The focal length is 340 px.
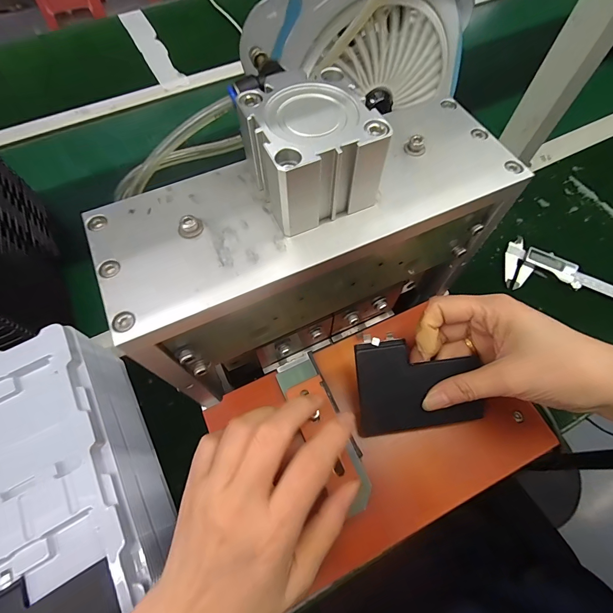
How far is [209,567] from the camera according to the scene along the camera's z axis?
168mm

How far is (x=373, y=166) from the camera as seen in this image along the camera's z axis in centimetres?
15.2

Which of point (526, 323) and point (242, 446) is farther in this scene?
point (526, 323)

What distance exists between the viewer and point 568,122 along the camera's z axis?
808mm

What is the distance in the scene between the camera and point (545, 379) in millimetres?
198

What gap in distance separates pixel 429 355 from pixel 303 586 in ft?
0.502

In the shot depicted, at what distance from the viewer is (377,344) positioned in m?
0.238

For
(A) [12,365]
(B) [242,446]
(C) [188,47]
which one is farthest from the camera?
(C) [188,47]

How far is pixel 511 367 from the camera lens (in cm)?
20.8

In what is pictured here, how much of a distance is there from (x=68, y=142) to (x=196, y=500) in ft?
1.879

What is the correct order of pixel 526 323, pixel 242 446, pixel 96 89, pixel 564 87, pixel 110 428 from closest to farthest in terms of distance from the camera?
pixel 242 446, pixel 526 323, pixel 110 428, pixel 564 87, pixel 96 89

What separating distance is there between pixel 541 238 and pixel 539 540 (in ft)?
1.247

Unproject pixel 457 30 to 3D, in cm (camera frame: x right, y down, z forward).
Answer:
(15.8, -28.9, 35.5)

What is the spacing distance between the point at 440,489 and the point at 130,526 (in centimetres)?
22.0

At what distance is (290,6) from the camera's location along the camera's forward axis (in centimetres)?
29.9

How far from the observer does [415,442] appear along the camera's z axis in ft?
0.818

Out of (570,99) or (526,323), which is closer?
(526,323)

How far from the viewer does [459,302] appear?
231 millimetres

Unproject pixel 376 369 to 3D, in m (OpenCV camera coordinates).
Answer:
(0.049, 0.044, 0.240)

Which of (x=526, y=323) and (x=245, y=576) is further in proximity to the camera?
(x=526, y=323)

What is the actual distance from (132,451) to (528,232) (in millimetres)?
540

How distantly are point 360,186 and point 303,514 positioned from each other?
6.39 inches

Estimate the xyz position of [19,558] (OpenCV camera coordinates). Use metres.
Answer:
(-0.194, 0.171, 0.230)
